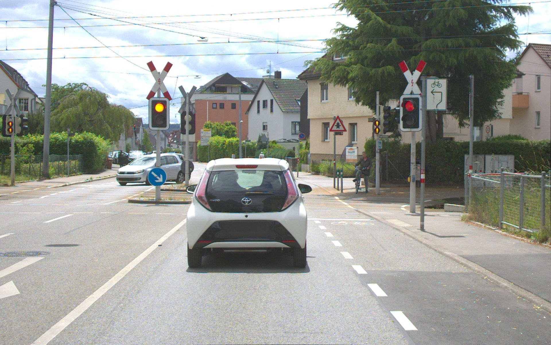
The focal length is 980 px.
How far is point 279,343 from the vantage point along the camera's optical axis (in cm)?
796

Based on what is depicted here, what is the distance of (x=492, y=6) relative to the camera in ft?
124

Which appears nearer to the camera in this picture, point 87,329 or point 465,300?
point 87,329

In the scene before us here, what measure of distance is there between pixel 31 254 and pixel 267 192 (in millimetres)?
4260

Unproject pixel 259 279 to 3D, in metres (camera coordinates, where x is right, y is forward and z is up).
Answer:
(-0.17, 12.23, -1.36)

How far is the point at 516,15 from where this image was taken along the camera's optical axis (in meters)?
40.5

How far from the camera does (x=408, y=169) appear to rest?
41.9 meters

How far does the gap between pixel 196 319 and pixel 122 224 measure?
1258cm

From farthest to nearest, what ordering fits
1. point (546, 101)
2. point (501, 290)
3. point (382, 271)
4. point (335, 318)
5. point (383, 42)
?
point (546, 101) > point (383, 42) > point (382, 271) > point (501, 290) > point (335, 318)

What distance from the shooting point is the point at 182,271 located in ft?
42.1

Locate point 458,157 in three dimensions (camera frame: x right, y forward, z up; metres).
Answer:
(7.70, 41.03, 0.50)

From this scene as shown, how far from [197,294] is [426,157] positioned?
31665 millimetres

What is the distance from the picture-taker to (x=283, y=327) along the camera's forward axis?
867cm

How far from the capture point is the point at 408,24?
39.8 metres

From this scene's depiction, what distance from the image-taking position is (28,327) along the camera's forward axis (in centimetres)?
856

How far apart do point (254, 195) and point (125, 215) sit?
490 inches

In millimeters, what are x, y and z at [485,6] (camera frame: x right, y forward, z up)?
(8232, 38214, 6263)

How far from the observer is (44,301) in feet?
33.2

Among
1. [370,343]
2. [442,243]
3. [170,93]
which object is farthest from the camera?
[170,93]

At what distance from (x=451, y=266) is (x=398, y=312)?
4.34m

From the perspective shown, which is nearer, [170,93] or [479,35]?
[170,93]

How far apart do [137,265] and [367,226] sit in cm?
911

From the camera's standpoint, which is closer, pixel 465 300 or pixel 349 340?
pixel 349 340
